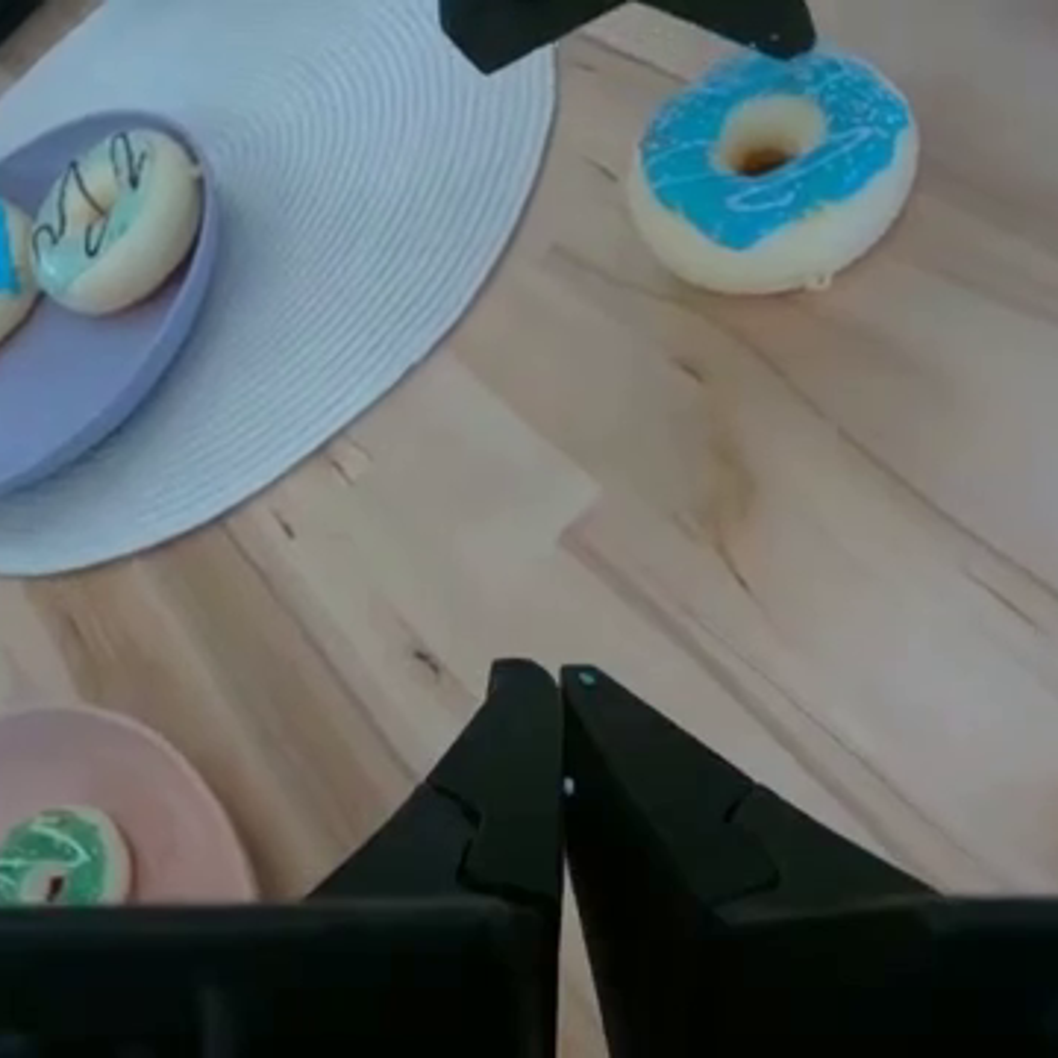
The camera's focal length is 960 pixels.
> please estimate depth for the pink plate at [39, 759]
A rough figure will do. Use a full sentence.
The distance between the lens and the pink plate at [39, 759] is 12 inches.
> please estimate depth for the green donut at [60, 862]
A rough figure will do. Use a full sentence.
The distance between the lens and the green donut at [60, 862] is 11 inches.
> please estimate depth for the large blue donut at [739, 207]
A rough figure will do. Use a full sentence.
The distance between the lens and the large blue donut at [739, 207] is 11 inches.
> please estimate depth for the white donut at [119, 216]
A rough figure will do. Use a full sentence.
The distance between the lens and the white donut at [119, 216] is 15 inches.
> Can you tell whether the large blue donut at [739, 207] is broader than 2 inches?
yes
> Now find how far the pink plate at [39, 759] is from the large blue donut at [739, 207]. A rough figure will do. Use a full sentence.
Measured in 3D, the distance from the large blue donut at [739, 207] to the pink plate at [39, 759] is 11 inches.
